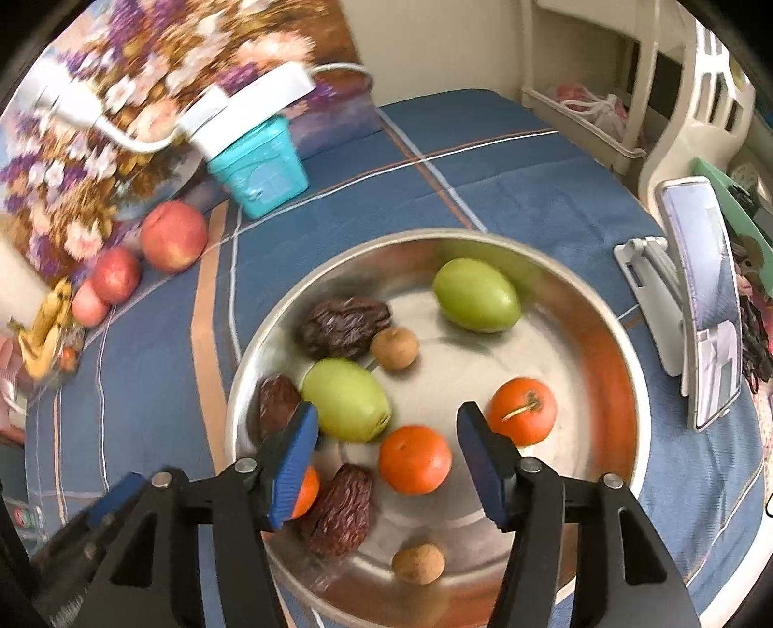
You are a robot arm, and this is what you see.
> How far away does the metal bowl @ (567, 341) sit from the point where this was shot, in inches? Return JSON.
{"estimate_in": 5.9}
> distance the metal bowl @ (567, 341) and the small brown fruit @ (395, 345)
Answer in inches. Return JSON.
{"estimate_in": 4.0}
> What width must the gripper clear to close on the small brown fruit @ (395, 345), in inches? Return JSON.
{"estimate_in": 1.0}
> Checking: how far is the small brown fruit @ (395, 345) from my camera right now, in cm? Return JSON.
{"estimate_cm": 15.7}
